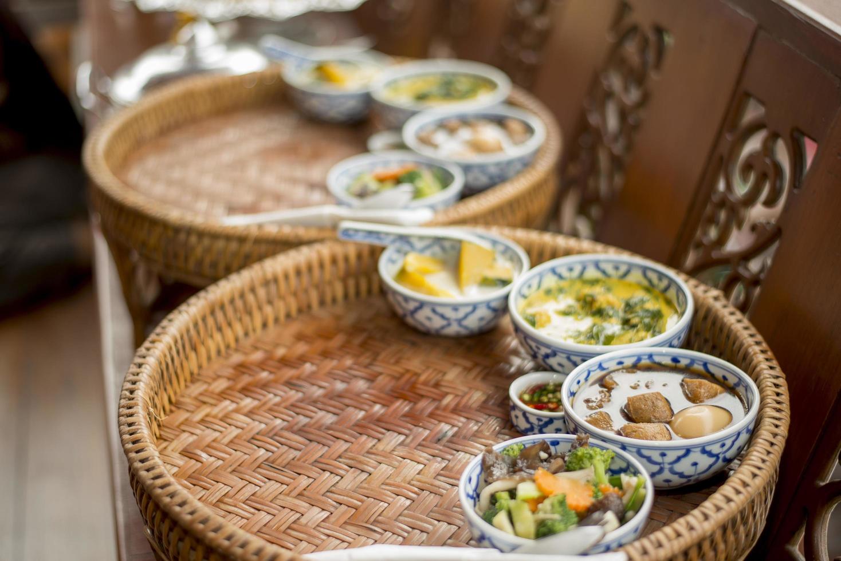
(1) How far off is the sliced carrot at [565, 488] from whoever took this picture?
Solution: 76.8 centimetres.
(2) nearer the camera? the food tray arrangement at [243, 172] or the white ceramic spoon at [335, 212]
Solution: The white ceramic spoon.
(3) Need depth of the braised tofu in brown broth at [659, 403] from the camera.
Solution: 83.6 centimetres.
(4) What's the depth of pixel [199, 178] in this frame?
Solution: 123.6 centimetres.
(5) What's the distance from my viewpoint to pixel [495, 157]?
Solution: 118.2 centimetres.
